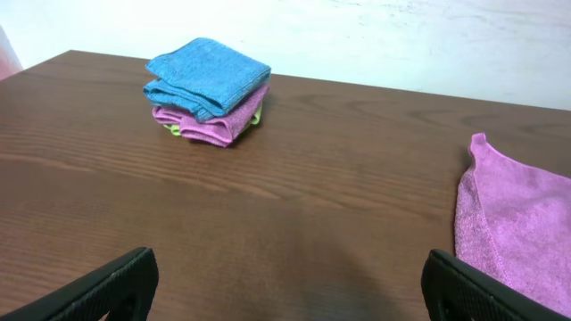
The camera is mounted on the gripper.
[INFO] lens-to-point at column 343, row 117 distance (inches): 19.1
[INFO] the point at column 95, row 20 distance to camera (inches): 24.3
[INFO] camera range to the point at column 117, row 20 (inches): 24.0
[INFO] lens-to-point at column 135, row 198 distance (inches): 12.3
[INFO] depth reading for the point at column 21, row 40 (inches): 26.3
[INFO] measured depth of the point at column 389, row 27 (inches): 21.5
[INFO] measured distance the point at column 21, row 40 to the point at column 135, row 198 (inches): 25.9
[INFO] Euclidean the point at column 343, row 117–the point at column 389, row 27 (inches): 8.5
